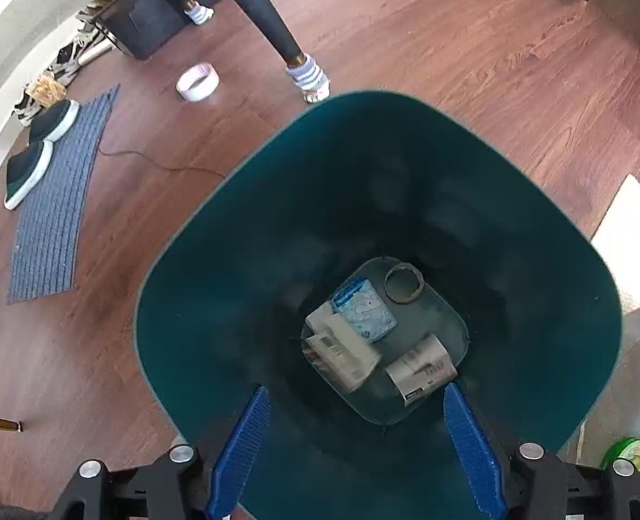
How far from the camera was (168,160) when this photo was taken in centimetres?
58.0

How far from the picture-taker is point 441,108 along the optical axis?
487 millimetres

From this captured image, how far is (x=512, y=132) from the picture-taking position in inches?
17.79

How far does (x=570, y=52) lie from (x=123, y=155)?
0.993 meters

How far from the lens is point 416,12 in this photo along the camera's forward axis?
569 mm

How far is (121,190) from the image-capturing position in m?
0.595

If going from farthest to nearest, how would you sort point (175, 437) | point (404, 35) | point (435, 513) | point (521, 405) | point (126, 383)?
1. point (404, 35)
2. point (126, 383)
3. point (175, 437)
4. point (521, 405)
5. point (435, 513)

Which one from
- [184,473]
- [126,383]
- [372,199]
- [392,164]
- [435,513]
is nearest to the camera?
[184,473]

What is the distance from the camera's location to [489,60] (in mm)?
500

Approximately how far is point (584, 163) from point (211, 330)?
0.582m

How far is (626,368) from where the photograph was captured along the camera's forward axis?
0.723ft

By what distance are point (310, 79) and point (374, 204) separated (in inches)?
12.35

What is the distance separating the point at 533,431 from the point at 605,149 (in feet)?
1.805

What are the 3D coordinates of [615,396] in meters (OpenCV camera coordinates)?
(0.292, 0.128, 0.216)

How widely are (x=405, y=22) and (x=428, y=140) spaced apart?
57.9cm

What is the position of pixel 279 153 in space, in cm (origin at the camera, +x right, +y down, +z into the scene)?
(-2.5, -6.3, 19.3)

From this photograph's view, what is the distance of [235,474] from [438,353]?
33.2 cm

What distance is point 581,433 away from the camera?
0.218 meters

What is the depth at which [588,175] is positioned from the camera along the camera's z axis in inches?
15.97

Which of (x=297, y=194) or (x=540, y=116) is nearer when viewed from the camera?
(x=297, y=194)

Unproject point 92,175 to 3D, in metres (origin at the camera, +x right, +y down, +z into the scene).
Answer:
(-0.536, -0.211, 0.641)

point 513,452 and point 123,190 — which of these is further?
point 123,190

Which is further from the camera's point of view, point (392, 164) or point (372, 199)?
point (372, 199)
